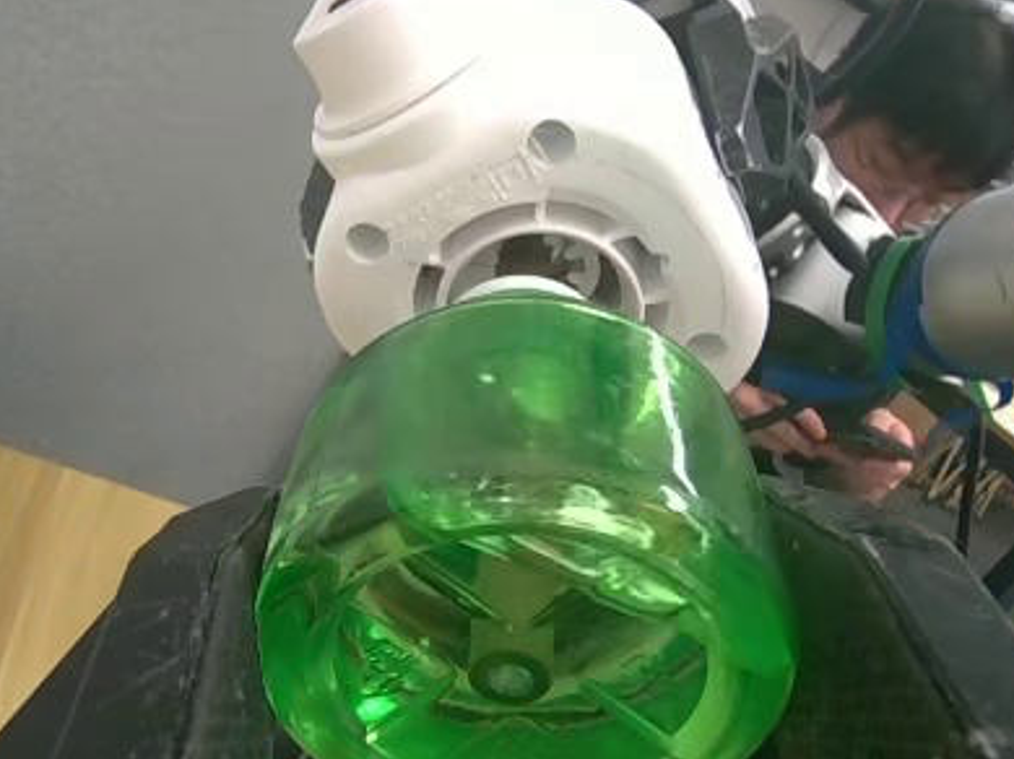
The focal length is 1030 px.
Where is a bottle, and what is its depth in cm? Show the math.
Pixel: (518, 557)
Opposite edges: (263, 562), (778, 562)
Apparent size = 778 - 263 = 515 px
Actual size ~ 4.1 cm
Distance from the camera = focal length * actual size / apparent size = 1030 * 4.1 / 515 = 8.2 cm
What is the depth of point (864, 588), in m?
0.074
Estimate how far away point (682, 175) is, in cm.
11.5
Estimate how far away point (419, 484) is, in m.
0.079
